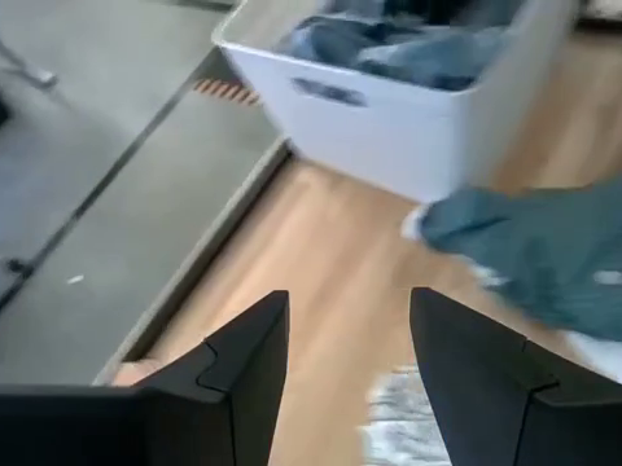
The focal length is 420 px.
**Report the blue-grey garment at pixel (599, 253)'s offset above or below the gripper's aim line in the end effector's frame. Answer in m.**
down 0.081

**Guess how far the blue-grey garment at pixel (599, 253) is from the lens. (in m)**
0.361

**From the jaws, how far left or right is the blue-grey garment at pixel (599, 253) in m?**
right 0.242

